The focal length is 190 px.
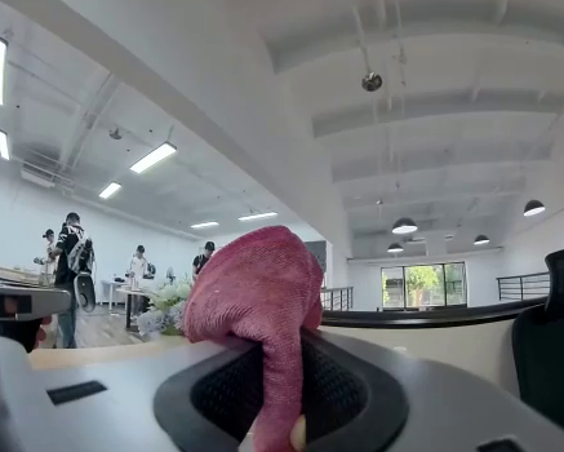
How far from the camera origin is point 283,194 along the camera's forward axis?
7.659ft

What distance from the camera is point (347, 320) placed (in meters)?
0.505

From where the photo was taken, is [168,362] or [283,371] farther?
[283,371]

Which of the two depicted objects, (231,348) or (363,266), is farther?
(363,266)

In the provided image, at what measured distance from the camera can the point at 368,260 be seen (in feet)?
17.814

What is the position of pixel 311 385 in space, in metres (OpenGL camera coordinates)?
(0.014, -0.078, -0.078)

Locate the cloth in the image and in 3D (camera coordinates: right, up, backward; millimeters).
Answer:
[257,284], at (-13, -31, -100)

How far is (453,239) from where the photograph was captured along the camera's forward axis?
4.649 metres

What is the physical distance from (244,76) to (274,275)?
2.053 m

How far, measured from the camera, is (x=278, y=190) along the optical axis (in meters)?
2.236

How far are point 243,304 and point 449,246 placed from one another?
6.752 meters

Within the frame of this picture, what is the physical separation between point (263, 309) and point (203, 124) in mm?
1503

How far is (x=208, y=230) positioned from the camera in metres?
6.345

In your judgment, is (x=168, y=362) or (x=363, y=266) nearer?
(x=168, y=362)

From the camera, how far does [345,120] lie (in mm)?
2878

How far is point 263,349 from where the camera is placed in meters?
0.084

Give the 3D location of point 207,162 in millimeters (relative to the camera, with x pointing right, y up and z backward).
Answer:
(-1495, 1283, -3712)

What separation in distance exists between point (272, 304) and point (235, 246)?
0.040 meters
